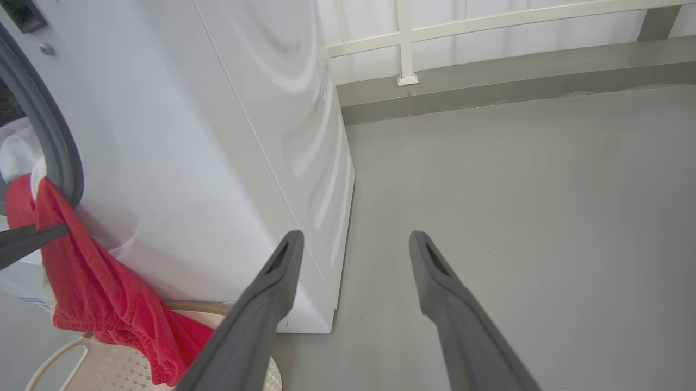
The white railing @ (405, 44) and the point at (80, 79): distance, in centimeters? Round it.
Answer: Looks like 100 cm.
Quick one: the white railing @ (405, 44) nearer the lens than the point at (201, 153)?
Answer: No.
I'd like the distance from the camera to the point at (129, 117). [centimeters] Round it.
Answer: Somewhere near 19 cm.
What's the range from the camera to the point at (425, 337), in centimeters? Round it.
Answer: Close to 42 cm.
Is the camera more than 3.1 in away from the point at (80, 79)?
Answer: Yes.
